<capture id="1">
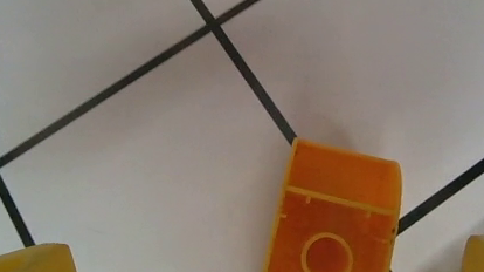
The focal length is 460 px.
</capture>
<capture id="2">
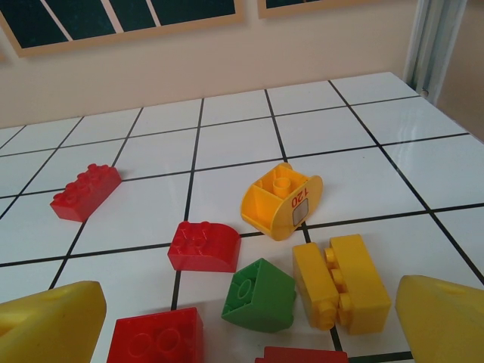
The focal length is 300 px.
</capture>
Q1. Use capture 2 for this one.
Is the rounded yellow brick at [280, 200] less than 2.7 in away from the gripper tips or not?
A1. Nope

